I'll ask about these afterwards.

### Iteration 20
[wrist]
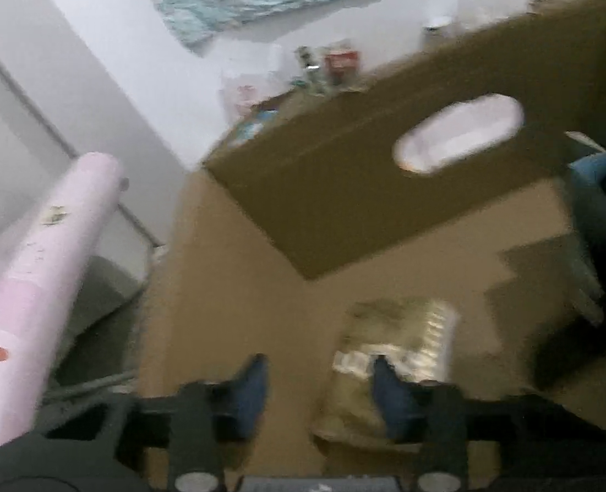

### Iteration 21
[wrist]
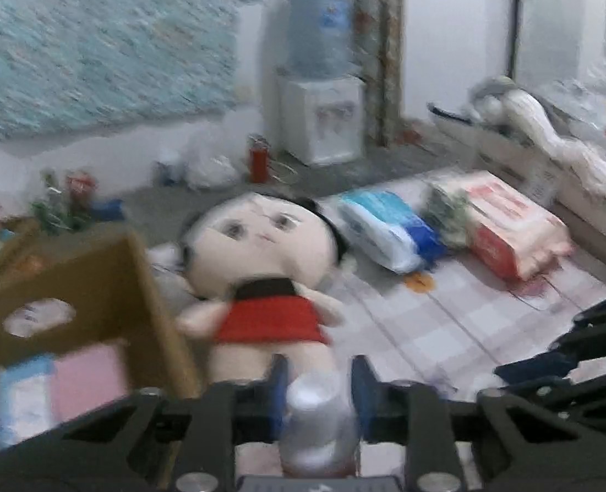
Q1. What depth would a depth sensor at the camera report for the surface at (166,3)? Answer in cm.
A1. 132.5 cm

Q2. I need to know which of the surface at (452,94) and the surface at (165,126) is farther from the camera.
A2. the surface at (452,94)

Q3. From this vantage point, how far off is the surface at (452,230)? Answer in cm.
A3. 47.7 cm

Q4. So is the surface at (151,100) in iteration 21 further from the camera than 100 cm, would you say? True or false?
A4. true

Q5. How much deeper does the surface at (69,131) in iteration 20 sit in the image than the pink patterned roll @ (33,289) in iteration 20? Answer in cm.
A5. 55.4 cm

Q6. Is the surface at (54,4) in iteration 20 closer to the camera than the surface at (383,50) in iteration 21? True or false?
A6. true

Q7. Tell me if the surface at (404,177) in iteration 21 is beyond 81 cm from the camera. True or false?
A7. true

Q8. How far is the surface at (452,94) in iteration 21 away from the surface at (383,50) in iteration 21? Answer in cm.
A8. 60.8 cm

